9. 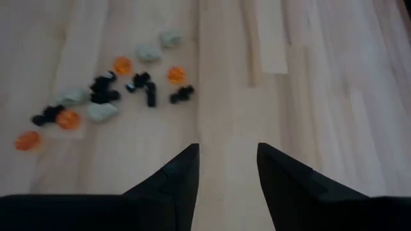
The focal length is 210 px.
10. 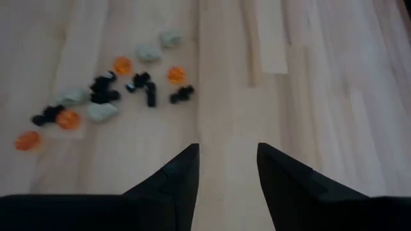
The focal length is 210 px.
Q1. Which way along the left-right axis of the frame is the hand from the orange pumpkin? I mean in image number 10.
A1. right

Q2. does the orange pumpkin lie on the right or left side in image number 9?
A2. left

